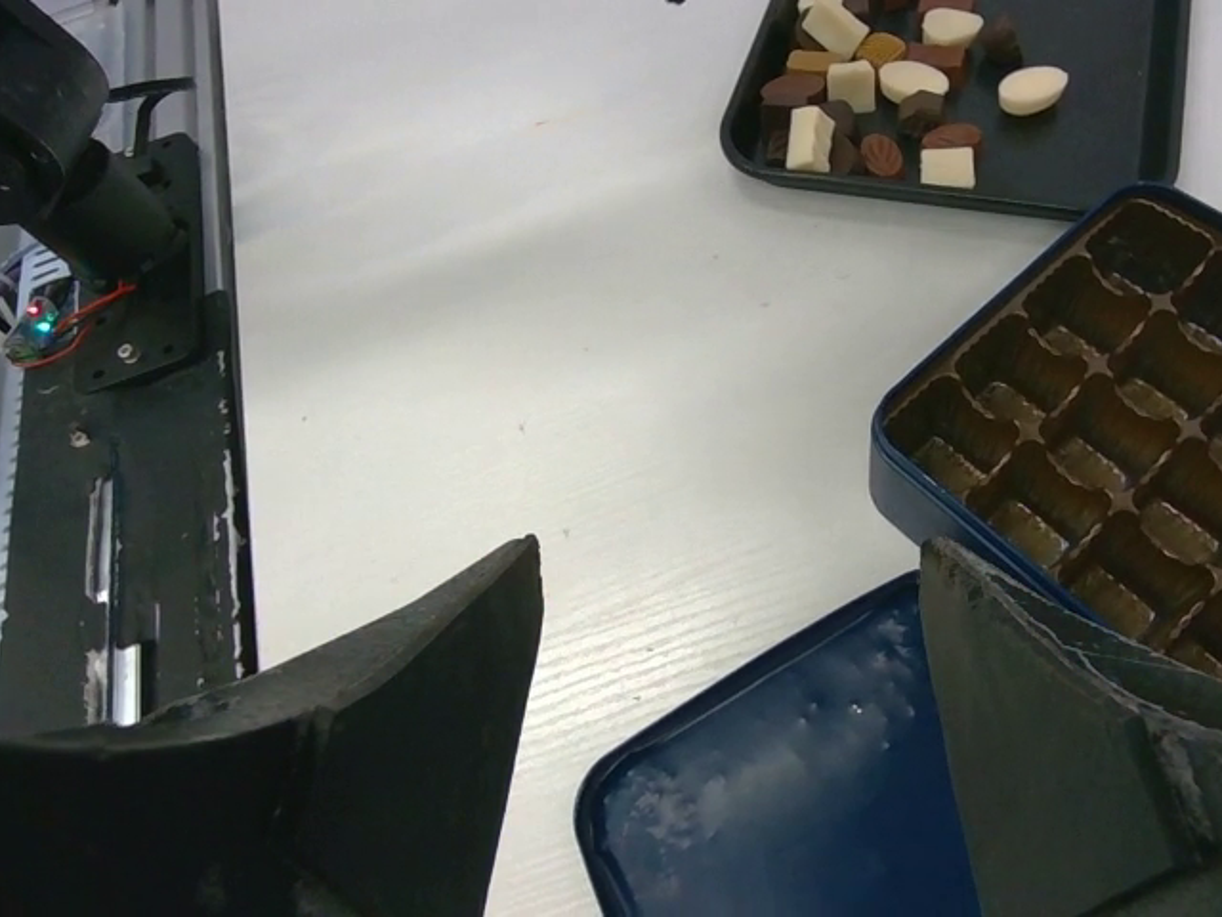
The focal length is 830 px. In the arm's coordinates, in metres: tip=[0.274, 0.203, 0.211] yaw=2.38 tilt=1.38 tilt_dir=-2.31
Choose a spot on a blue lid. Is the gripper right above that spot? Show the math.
Blue lid: at (810, 784)
Spot straight below the gripper: (786, 743)
Gap right in the picture ≈ 0.008 m
Gap up in the picture ≈ -0.016 m
Picture right, in the arm's axes = (cos(yaw), sin(yaw)) = (cos(2.38), sin(2.38)) = (-0.724, 0.690)
Picture up, in the arm's axes = (-sin(yaw), cos(yaw)) = (-0.690, -0.724)
Move = gap right * picture right + gap up * picture up = 0.008 * (-0.724, 0.690) + (-0.016) * (-0.690, -0.724) = (0.005, 0.017) m
Goal = tip + move = (0.274, 0.203) + (0.005, 0.017) = (0.279, 0.220) m
Length of the move = sqrt(0.005^2 + 0.017^2) = 0.018 m
Lined up (within 0.02 m)? 0.018 < 0.02, so yes
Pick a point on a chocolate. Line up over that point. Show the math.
Chocolate: at (888, 86)
Spot straight below the gripper: (786, 743)
Gap right in the picture ≈ 0.068 m
Gap up in the picture ≈ 0.352 m
Picture right, in the arm's axes = (cos(yaw), sin(yaw)) = (cos(2.38), sin(2.38)) = (-0.724, 0.690)
Picture up, in the arm's axes = (-sin(yaw), cos(yaw)) = (-0.690, -0.724)
Move = gap right * picture right + gap up * picture up = 0.068 * (-0.724, 0.690) + 0.352 * (-0.690, -0.724) = (-0.292, -0.208) m
Goal = tip + move = (0.274, 0.203) + (-0.292, -0.208) = (-0.018, -0.005) m
Length of the move = sqrt((-0.292)^2 + (-0.208)^2) = 0.359 m
Lined up already (within 0.02 m)? 0.359 >= 0.02, so no
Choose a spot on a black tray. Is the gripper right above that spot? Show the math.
Black tray: at (1116, 134)
Spot straight below the gripper: (786, 743)
Gap right in the picture ≈ 0.189 m
Gap up in the picture ≈ 0.316 m
Picture right, in the arm's axes = (cos(yaw), sin(yaw)) = (cos(2.38), sin(2.38)) = (-0.724, 0.690)
Picture up, in the arm's axes = (-sin(yaw), cos(yaw)) = (-0.690, -0.724)
Move = gap right * picture right + gap up * picture up = 0.189 * (-0.724, 0.690) + 0.316 * (-0.690, -0.724) = (-0.355, -0.098) m
Goal = tip + move = (0.274, 0.203) + (-0.355, -0.098) = (-0.081, 0.105) m
Length of the move = sqrt((-0.355)^2 + (-0.098)^2) = 0.368 m
Lined up (within 0.02 m)? 0.368 >= 0.02, so no
